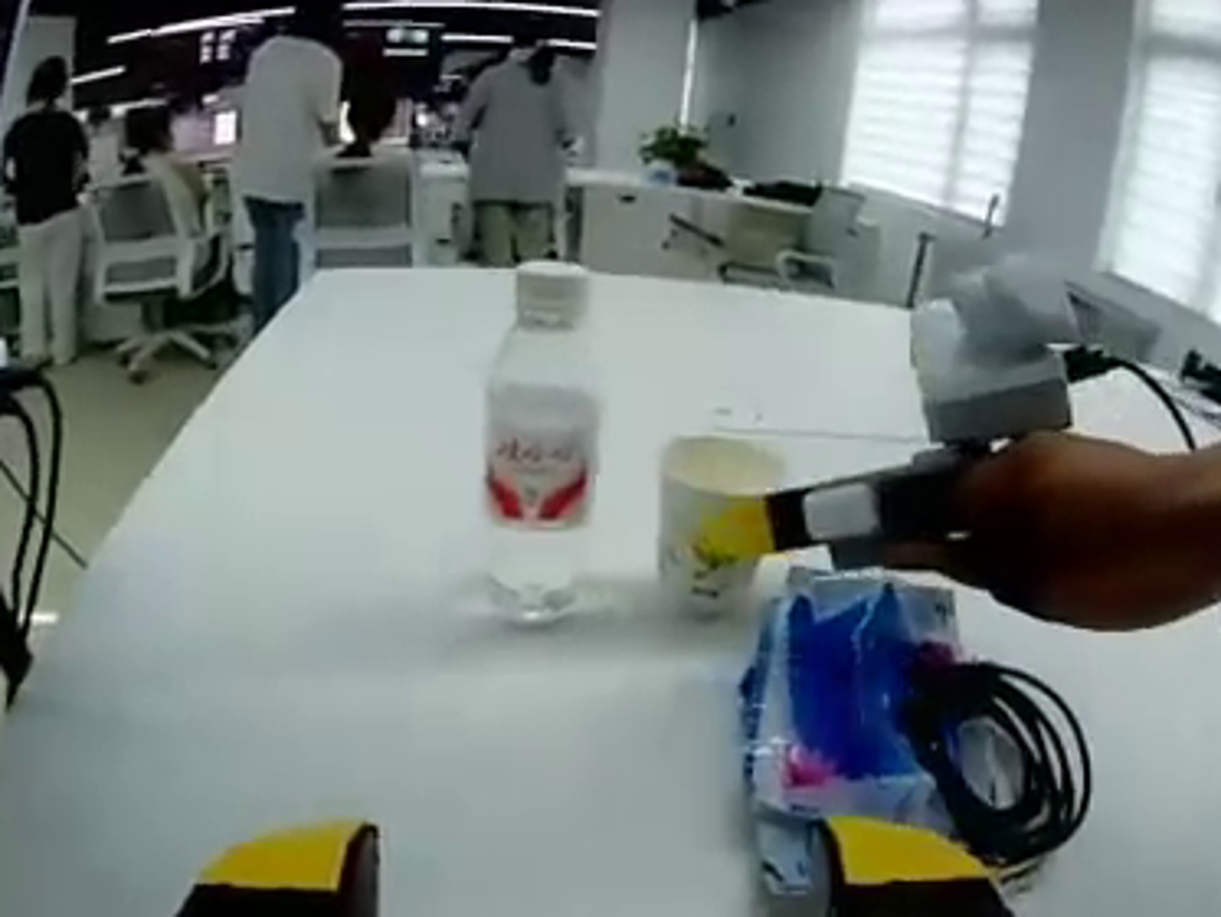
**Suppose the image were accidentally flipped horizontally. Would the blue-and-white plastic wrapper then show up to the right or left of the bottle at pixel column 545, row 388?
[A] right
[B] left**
B

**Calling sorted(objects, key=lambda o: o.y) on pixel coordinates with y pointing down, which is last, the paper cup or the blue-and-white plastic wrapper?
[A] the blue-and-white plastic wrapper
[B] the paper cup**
A

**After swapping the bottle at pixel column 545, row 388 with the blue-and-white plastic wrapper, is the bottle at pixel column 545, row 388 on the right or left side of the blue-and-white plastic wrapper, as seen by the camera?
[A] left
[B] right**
B

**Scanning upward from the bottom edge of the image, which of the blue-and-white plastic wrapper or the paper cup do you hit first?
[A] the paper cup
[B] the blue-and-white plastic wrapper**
B

